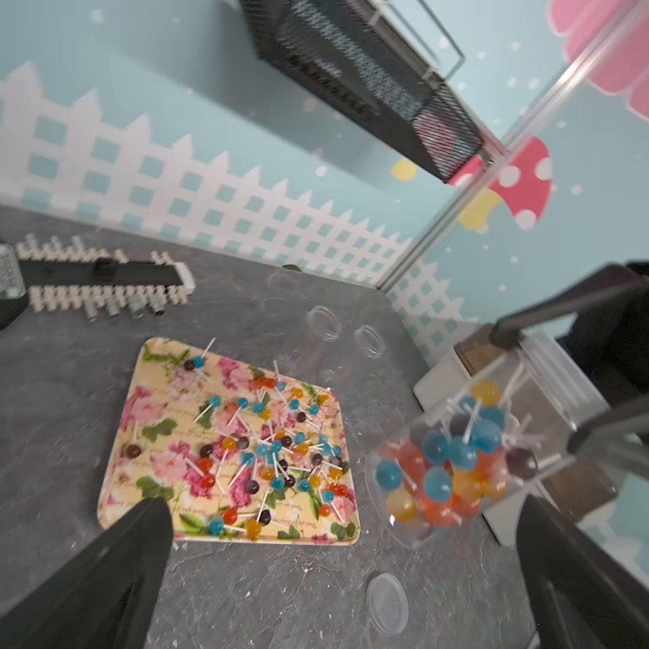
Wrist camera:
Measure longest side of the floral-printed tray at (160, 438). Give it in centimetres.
29.6

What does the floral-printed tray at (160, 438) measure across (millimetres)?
210

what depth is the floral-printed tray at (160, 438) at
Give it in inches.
15.3

